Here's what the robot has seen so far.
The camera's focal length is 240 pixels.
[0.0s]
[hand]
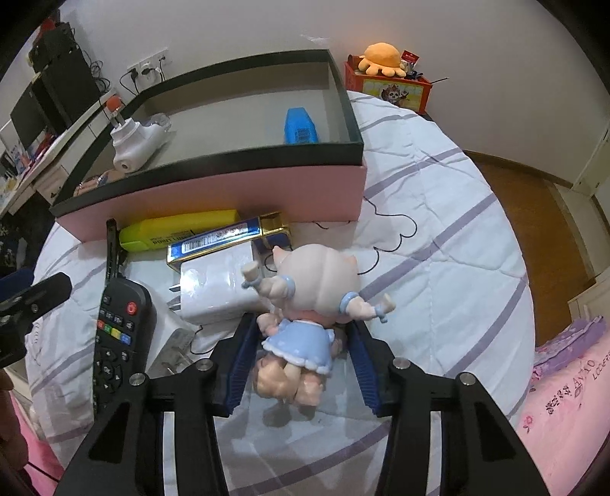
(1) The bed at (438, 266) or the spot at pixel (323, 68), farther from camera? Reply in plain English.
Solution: The spot at pixel (323, 68) is the more distant one.
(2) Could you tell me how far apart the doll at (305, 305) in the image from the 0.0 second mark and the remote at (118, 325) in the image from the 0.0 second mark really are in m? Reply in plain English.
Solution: I'd say 0.103 m.
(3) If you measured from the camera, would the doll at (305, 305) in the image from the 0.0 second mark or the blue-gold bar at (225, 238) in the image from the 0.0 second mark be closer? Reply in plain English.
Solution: The doll is closer to the camera.
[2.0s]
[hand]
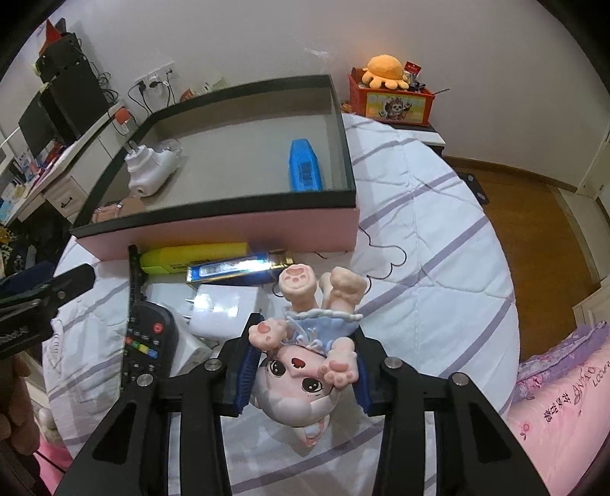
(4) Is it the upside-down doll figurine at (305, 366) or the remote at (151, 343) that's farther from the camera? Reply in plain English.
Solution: My answer is the remote.
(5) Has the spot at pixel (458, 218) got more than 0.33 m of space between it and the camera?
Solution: no
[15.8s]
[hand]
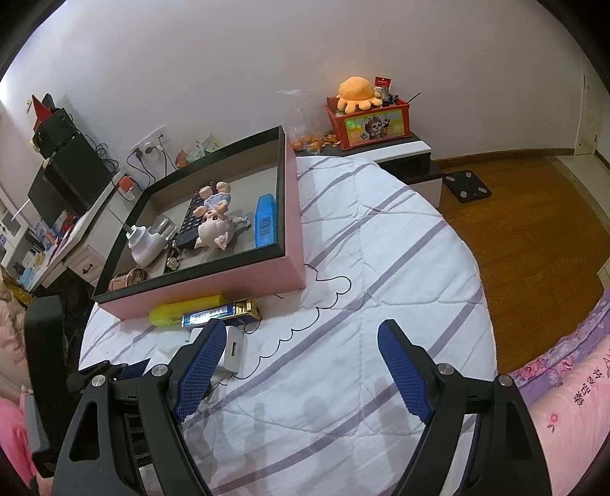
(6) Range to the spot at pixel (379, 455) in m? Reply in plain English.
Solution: Roughly 0.106 m from the viewpoint.
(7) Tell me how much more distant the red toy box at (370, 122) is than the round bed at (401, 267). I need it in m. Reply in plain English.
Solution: The gap is 0.616 m.
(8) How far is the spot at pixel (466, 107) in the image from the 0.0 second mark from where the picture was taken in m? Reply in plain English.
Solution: The spot at pixel (466, 107) in the image from the 0.0 second mark sits about 0.851 m away.
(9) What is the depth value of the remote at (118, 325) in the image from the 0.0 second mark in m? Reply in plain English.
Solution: I'd say 0.096 m.
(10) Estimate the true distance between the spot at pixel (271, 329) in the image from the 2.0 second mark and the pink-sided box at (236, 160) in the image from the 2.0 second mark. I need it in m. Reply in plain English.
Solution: I'd say 0.213 m.
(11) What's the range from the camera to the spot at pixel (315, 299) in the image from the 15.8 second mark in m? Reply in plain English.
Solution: Somewhere near 0.192 m.
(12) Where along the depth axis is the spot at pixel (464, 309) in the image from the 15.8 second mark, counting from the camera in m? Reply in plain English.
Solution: 0.144 m, roughly.
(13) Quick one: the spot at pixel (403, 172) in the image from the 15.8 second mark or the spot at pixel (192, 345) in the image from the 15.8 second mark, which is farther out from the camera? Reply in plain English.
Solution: It would be the spot at pixel (403, 172) in the image from the 15.8 second mark.
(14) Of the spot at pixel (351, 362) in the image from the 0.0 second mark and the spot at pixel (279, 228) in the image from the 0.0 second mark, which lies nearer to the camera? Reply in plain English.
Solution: The spot at pixel (351, 362) in the image from the 0.0 second mark is nearer the lens.
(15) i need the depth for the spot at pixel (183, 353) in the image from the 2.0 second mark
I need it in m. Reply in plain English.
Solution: That's 0.129 m.
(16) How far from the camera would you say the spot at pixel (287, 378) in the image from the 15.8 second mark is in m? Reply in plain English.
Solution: I'd estimate 0.159 m.
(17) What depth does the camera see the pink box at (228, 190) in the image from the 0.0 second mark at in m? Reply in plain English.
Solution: That's 0.127 m.
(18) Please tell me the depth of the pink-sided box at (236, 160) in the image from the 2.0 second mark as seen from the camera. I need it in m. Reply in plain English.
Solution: Somewhere near 0.240 m.
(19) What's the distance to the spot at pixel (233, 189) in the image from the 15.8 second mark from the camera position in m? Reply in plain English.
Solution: I'd estimate 0.337 m.
